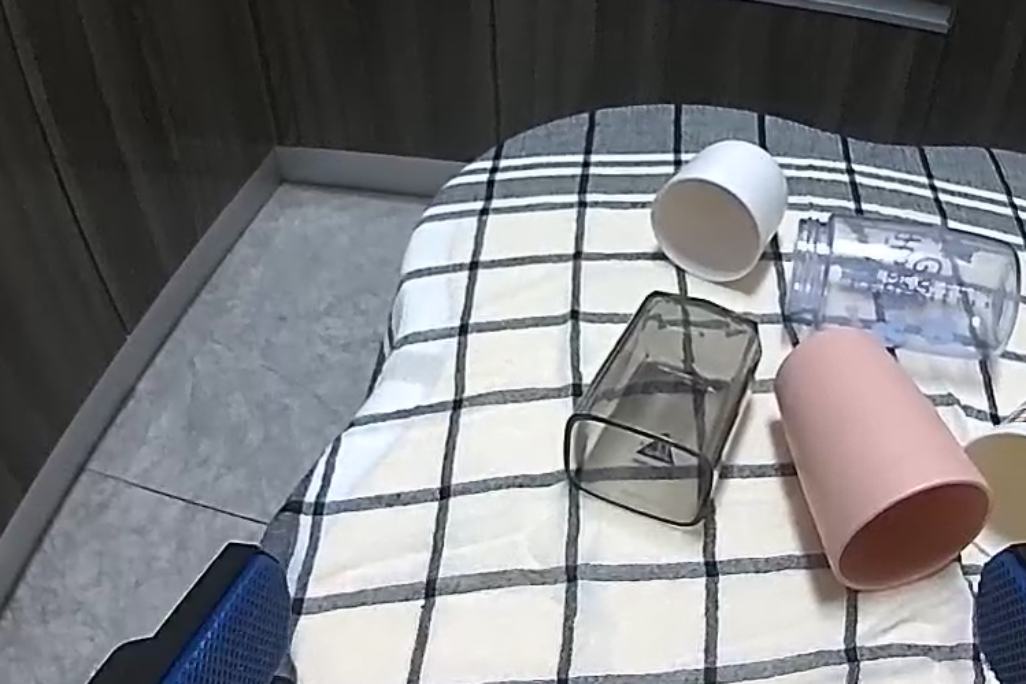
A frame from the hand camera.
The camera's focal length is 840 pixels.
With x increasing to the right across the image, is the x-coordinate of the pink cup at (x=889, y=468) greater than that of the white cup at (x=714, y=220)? yes
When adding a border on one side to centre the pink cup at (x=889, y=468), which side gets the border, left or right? right
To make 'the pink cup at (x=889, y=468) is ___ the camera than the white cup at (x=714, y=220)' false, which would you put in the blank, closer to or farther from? farther from
